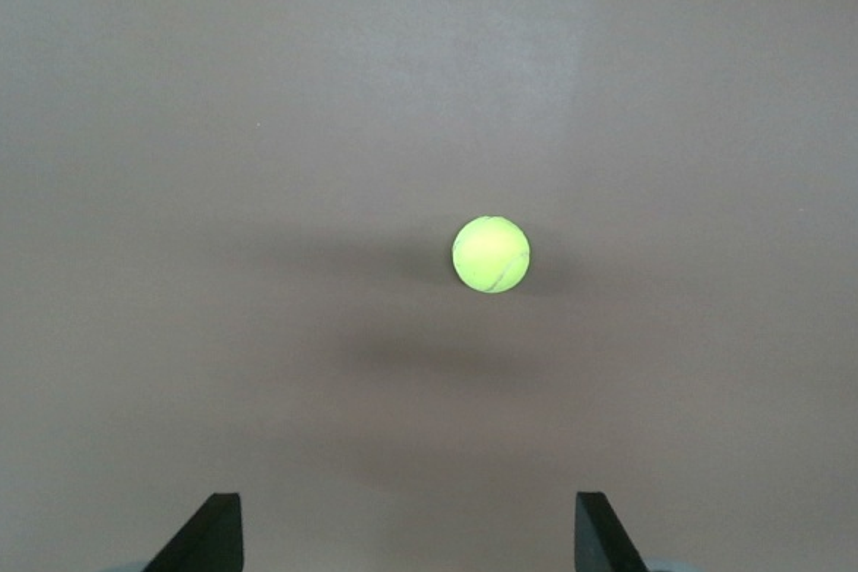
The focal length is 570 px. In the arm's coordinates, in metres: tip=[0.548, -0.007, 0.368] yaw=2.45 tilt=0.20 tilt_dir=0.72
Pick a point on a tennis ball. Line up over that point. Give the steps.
Tennis ball: pixel (491, 247)
Going straight down, the gripper lands at: (446, 242)
Gap right in the image ≈ 0.040 m
Gap up in the image ≈ 0.006 m
Image right, in the arm's axes = (cos(yaw), sin(yaw)) = (cos(2.45), sin(2.45)) = (-0.770, 0.638)
Image up, in the arm's axes = (-sin(yaw), cos(yaw)) = (-0.638, -0.770)
Move = gap right × image right + gap up × image up = 0.040 × (-0.770, 0.638) + 0.006 × (-0.638, -0.770) = (-0.035, 0.021) m
Goal = tip + move = (0.548, -0.007) + (-0.035, 0.021) = (0.513, 0.014) m
Distance to move = √((-0.035)² + 0.021²) = 0.041 m
Lined up before the move (within 0.02 m)? 0.041 ≥ 0.02, so no
